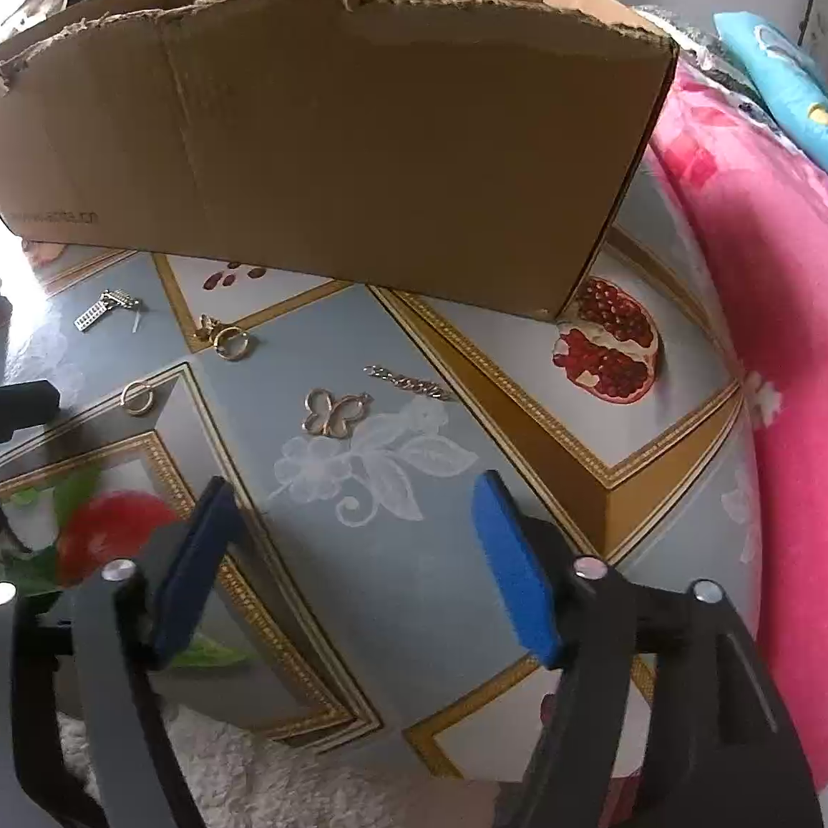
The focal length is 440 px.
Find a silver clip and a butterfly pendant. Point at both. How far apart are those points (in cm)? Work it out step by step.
Silver clip: pixel (102, 311), depth ≈ 16.6 cm
Butterfly pendant: pixel (335, 411), depth ≈ 14.0 cm
Difference in the image plane ≈ 10.8 cm
Depth difference = 16.6 - 14.0 = 2.6 cm
Straight-line distance = sqrt(difference in the image plane^2 + depth difference^2) = sqrt(10.8^2 + 2.6^2) = 11.1 cm
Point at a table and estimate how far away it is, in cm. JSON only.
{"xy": [380, 587], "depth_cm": 11.0}
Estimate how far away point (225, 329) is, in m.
0.156
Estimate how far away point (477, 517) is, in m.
0.117
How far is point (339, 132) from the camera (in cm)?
11.2
